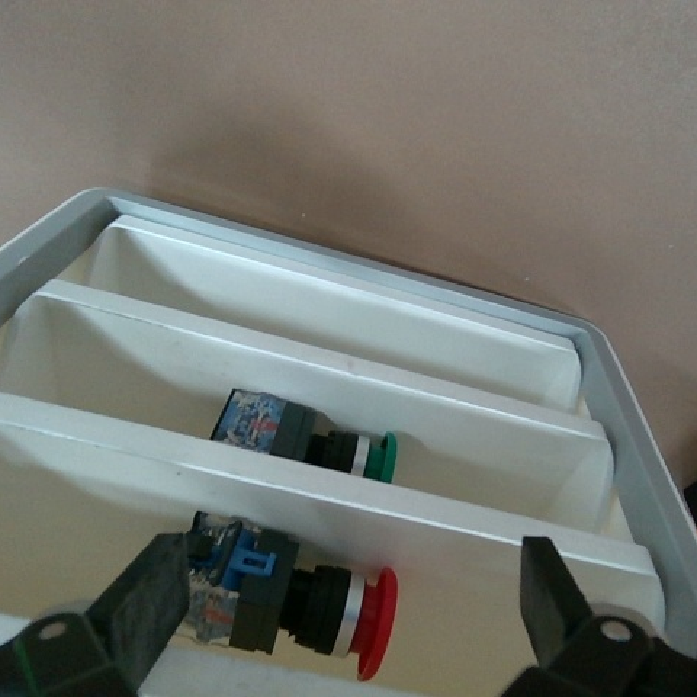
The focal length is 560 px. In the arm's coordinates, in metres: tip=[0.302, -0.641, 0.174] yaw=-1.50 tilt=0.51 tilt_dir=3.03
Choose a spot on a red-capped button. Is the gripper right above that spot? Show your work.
Red-capped button: pixel (301, 598)
Going straight down, the gripper lands at: (367, 498)
Offset right in the picture ~ -0.023 m
Offset up in the picture ~ -0.037 m
Picture right, in the arm's axes = (cos(yaw), sin(yaw)) = (cos(-1.50), sin(-1.50)) = (0.071, -0.997)
Picture up, in the arm's axes = (-sin(yaw), cos(yaw)) = (0.997, 0.071)
Move = offset right * picture right + offset up * picture up = -0.023 * (0.071, -0.997) + (-0.037) * (0.997, 0.071) = (-0.039, 0.020) m
Goal = tip + move = (0.302, -0.641) + (-0.039, 0.020) = (0.263, -0.621) m
Length of the move = sqrt((-0.039)**2 + 0.020**2) = 0.044 m
Lined up (within 0.02 m)? 0.044 >= 0.02, so no
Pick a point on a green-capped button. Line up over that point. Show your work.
Green-capped button: pixel (314, 436)
Going straight down, the gripper lands at: (367, 498)
Offset right in the picture ~ -0.032 m
Offset up in the picture ~ -0.024 m (as if seen from straight overhead; perspective puts the point's pixel above the landing spot)
Picture right, in the arm's axes = (cos(yaw), sin(yaw)) = (cos(-1.50), sin(-1.50)) = (0.071, -0.997)
Picture up, in the arm's axes = (-sin(yaw), cos(yaw)) = (0.997, 0.071)
Move = offset right * picture right + offset up * picture up = -0.032 * (0.071, -0.997) + (-0.024) * (0.997, 0.071) = (-0.026, 0.030) m
Goal = tip + move = (0.302, -0.641) + (-0.026, 0.030) = (0.276, -0.611) m
Length of the move = sqrt((-0.026)**2 + 0.030**2) = 0.040 m
Already lined up (within 0.02 m)? 0.040 >= 0.02, so no
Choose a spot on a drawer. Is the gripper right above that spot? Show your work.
Drawer: pixel (359, 420)
Going straight down, the gripper lands at: (367, 498)
Offset right in the picture ~ -0.013 m
Offset up in the picture ~ -0.023 m (as if seen from straight overhead; perspective puts the point's pixel above the landing spot)
Picture right, in the arm's axes = (cos(yaw), sin(yaw)) = (cos(-1.50), sin(-1.50)) = (0.071, -0.997)
Picture up, in the arm's axes = (-sin(yaw), cos(yaw)) = (0.997, 0.071)
Move = offset right * picture right + offset up * picture up = -0.013 * (0.071, -0.997) + (-0.023) * (0.997, 0.071) = (-0.024, 0.011) m
Goal = tip + move = (0.302, -0.641) + (-0.024, 0.011) = (0.278, -0.630) m
Length of the move = sqrt((-0.024)**2 + 0.011**2) = 0.026 m
Lined up (within 0.02 m)? 0.026 >= 0.02, so no
